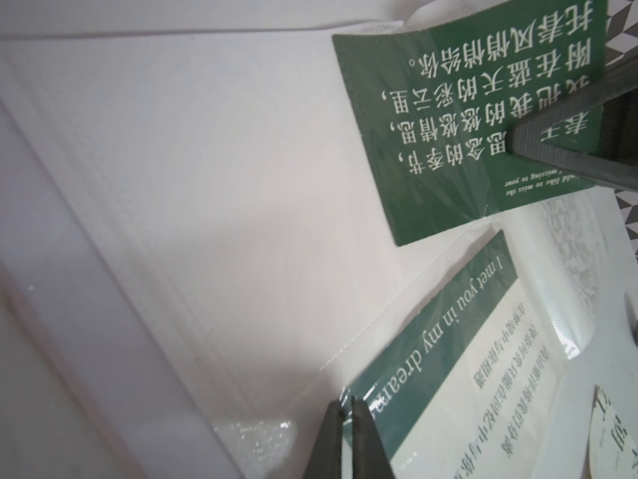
The distance from the camera to the spot at (78, 425) is 7.2cm.
The 3D distance between the spot at (146, 70) and the spot at (134, 164) comes to 3.1cm.
Relative to the camera, the spot at (69, 362) sits at a depth of 7.1cm.
The spot at (488, 161) sits 16.9cm from the camera.
Judging by eye, the spot at (58, 56) is 7.7cm from the camera.
In this image, the depth of the spot at (134, 164) is roughly 8.2cm.
